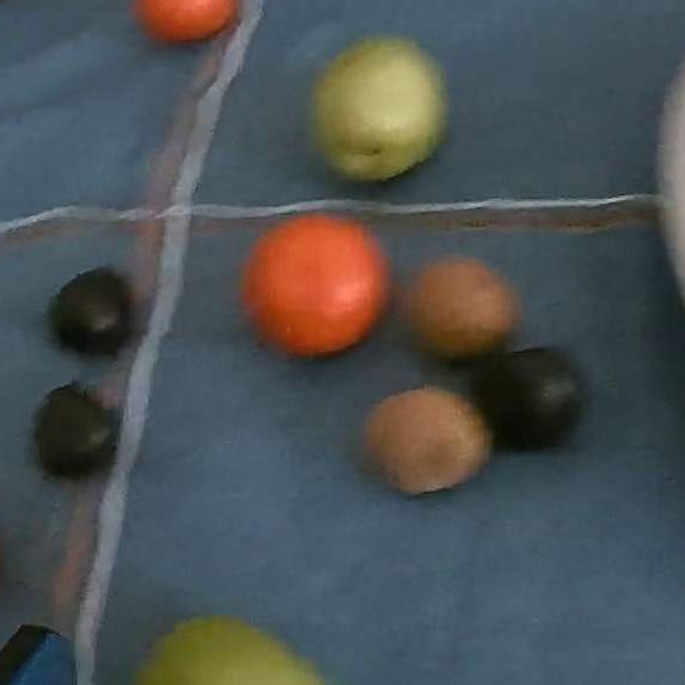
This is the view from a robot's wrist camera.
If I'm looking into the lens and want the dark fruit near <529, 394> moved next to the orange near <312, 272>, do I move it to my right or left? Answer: right
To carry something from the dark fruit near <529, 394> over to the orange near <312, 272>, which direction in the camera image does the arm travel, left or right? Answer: left
